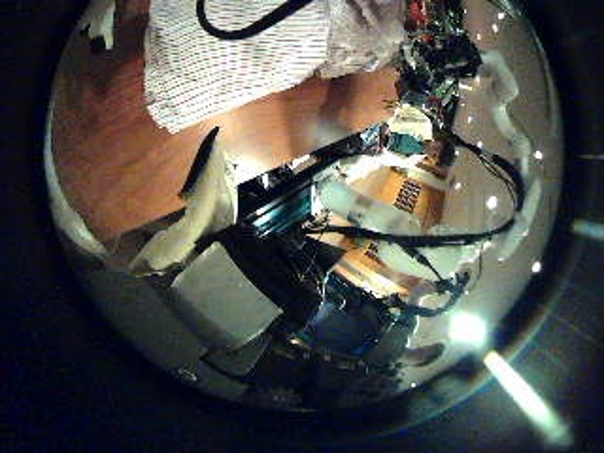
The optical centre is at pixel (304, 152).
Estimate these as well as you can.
**Question:** Please tell me whether pixel [301, 206] or pixel [280, 136] is farther from the camera. Reply in plain English.
**Answer:** The farther one is pixel [301, 206].

**Question:** Is the distance from the camera to pixel [370, 148] smaller than the distance from the camera to pixel [261, 46]?
**Answer:** no

**Question:** Guess how far pixel [255, 106] is from the lens. Reply in plain English.
**Answer:** That's 167 millimeters.

**Question:** distance pixel [280, 136] and pixel [304, 68]
Reply in plain English.
**Answer:** I'd say 102 millimeters.

**Question:** Hey, which is nearer the camera, pixel [304, 68] or pixel [221, 112]? Reply in plain English.
**Answer:** Pixel [221, 112] is nearer the lens.

